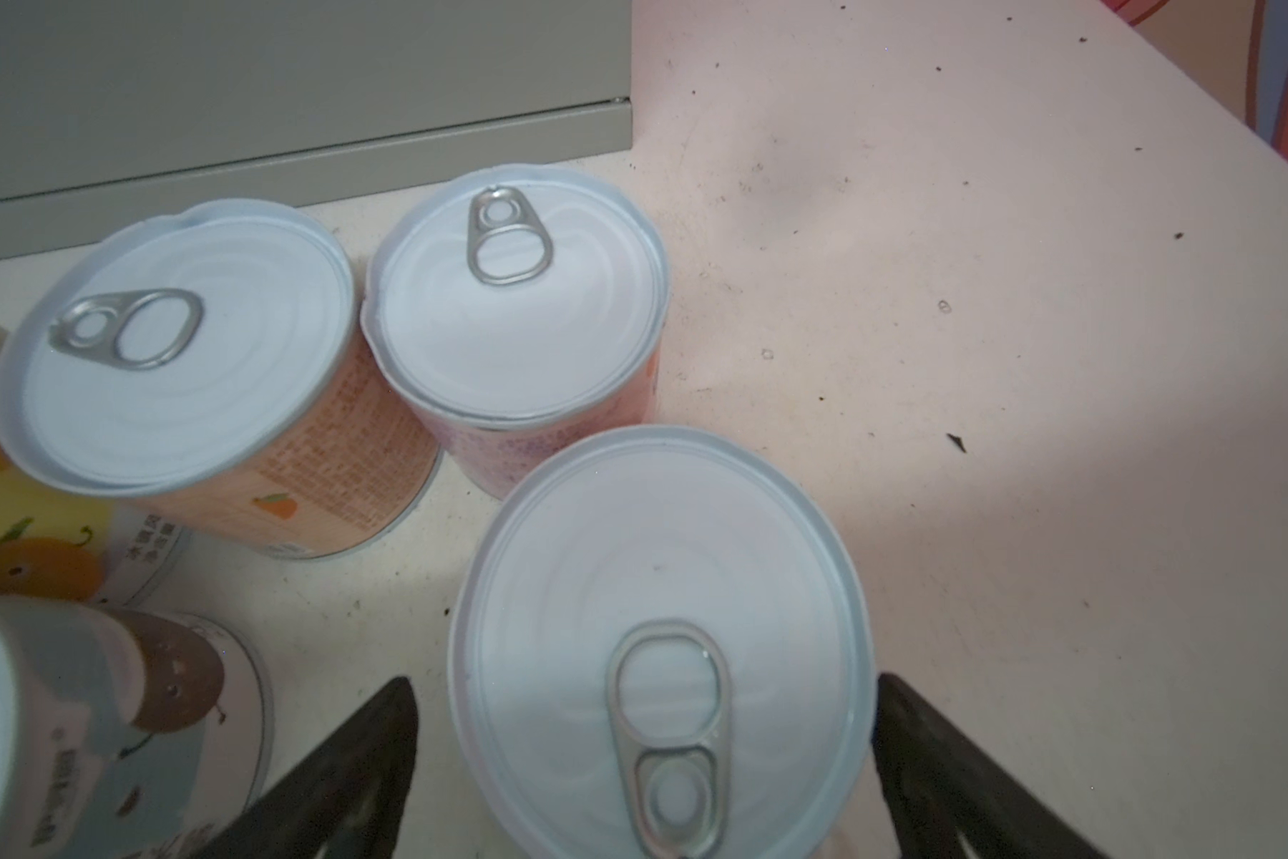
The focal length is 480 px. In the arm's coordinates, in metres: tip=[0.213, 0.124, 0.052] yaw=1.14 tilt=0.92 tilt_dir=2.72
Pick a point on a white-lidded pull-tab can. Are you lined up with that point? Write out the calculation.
White-lidded pull-tab can: at (127, 705)
Going straight down, the gripper lands at: (629, 704)
Error right in the picture: about -0.098 m
Error up in the picture: about 0.000 m
Picture right, in the arm's axes = (cos(yaw), sin(yaw)) = (cos(1.14), sin(1.14)) = (0.418, 0.909)
Picture up, in the arm's axes = (-sin(yaw), cos(yaw)) = (-0.909, 0.418)
Move = error right * picture right + error up * picture up = -0.098 * (0.418, 0.909) + 0.000 * (-0.909, 0.418) = (-0.041, -0.089) m
Target = tip + move = (0.213, 0.124) + (-0.041, -0.089) = (0.172, 0.035) m
Distance to move = sqrt((-0.041)^2 + (-0.089)^2) = 0.098 m
Lined up (within 0.02 m)? 0.098 >= 0.02, so no
